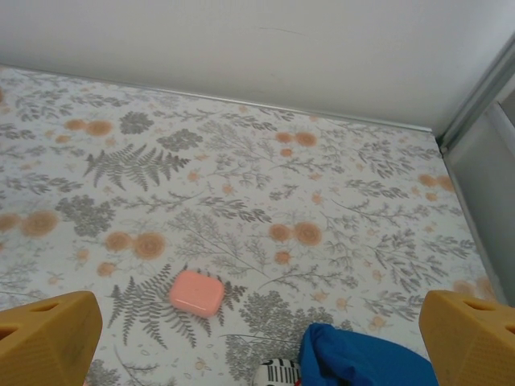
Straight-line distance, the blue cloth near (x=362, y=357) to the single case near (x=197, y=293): 18.7 centimeters.
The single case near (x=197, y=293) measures 5.9 centimeters across.
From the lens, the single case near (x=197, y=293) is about 35.9 centimeters away.
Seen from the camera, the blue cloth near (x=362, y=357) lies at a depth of 32.1 centimeters.
